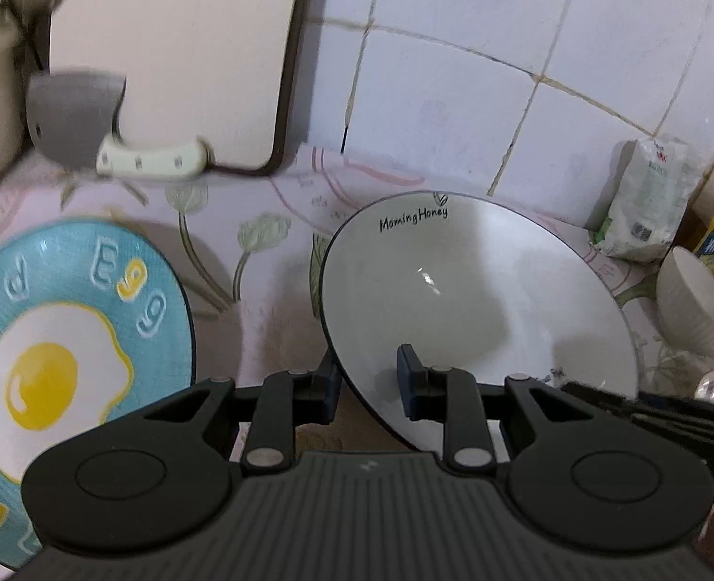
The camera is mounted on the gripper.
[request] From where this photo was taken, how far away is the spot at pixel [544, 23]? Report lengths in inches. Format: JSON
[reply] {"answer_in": 7.7}
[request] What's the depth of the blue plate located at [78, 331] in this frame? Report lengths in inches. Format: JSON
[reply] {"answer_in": 6.1}
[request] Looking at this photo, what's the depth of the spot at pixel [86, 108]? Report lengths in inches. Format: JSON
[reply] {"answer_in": 8.6}
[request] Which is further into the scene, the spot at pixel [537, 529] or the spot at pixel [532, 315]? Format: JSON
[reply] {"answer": "spot at pixel [532, 315]"}
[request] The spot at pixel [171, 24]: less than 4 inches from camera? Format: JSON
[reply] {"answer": false}
